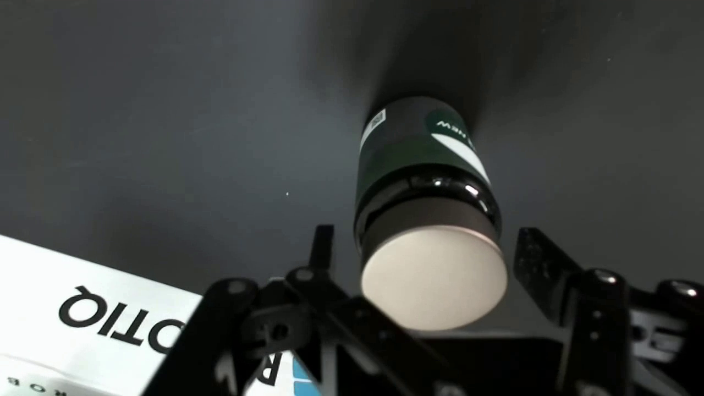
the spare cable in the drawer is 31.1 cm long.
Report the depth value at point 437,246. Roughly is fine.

6in.

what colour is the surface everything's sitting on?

it's a dark grey, almost black.

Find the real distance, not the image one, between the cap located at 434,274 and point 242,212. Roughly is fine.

7in.

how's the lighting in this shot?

pretty dim, with soft shadows

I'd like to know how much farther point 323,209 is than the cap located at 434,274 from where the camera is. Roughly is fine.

5in.

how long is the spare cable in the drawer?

the spare cable is 31.1 cm long.

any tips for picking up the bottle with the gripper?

close the fingers evenly on both sides of it and grip gently so it doesn't slip or tip over.

